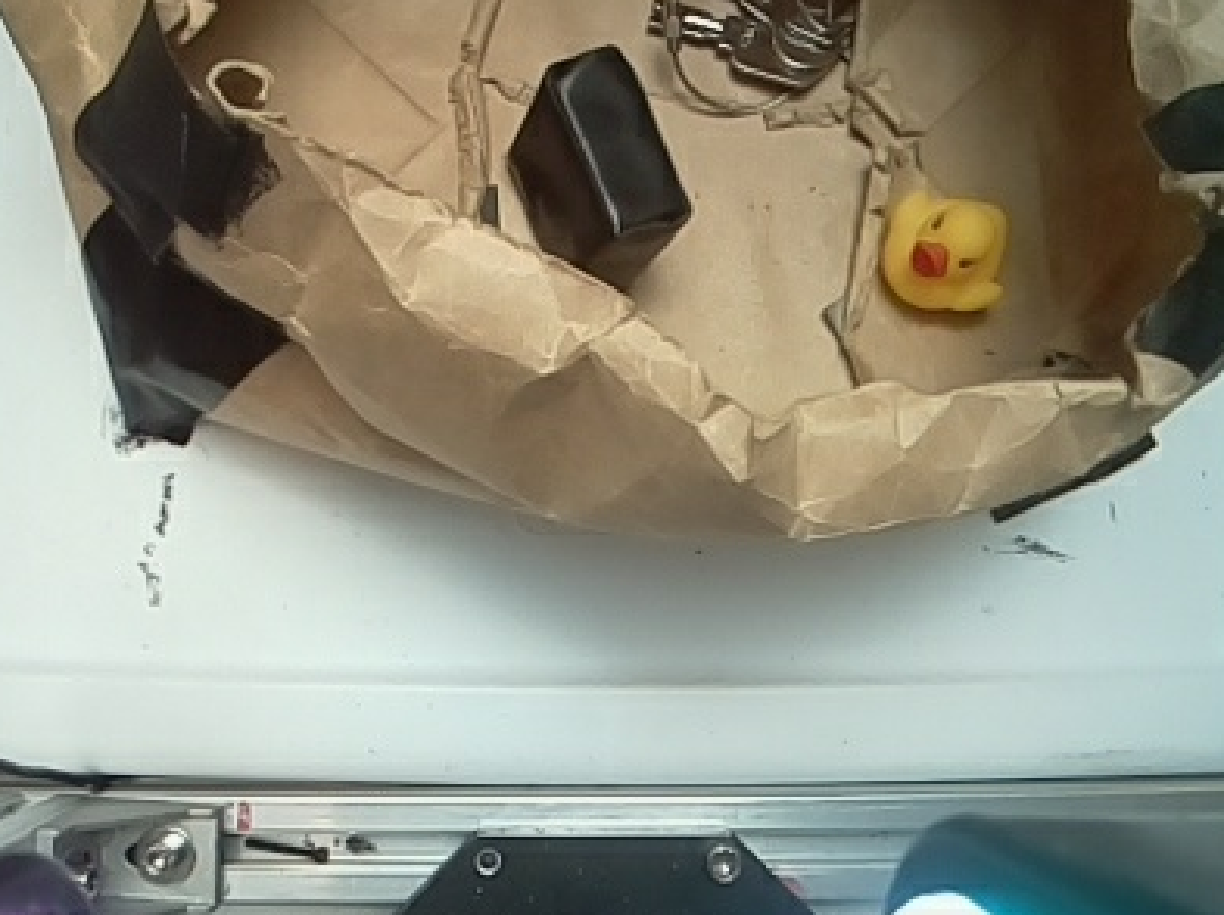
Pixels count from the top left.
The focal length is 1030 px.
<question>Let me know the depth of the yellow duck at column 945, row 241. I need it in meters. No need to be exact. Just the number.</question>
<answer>0.26</answer>
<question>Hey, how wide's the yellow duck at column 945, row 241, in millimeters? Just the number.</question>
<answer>29</answer>
